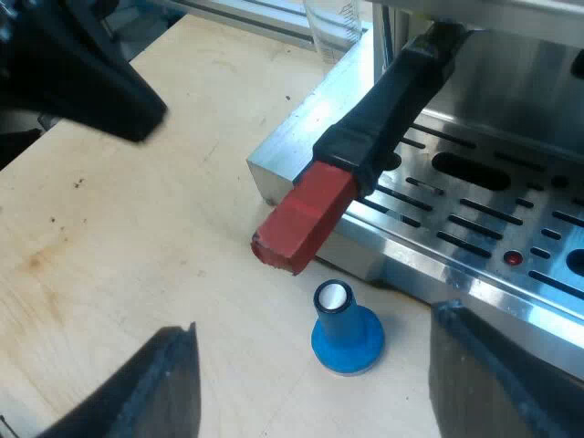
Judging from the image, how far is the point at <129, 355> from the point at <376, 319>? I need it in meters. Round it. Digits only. 0.19
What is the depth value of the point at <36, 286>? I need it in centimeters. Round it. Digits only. 49
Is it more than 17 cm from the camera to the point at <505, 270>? yes
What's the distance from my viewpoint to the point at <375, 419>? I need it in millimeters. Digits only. 362
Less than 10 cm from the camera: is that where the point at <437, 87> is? no
